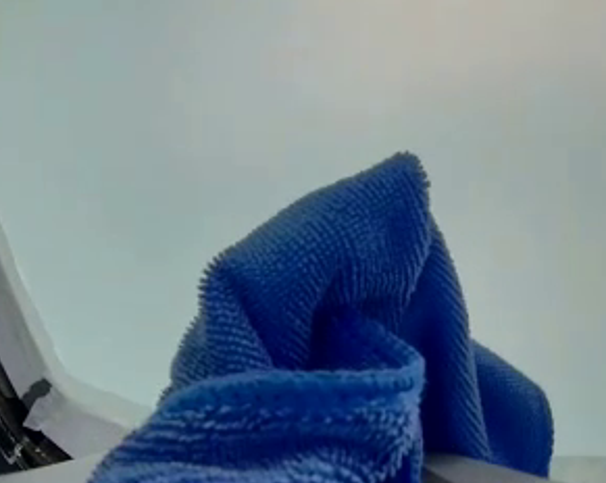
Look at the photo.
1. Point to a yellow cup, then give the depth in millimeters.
not in view
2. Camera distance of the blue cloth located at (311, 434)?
58 mm
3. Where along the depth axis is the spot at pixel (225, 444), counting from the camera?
55 mm
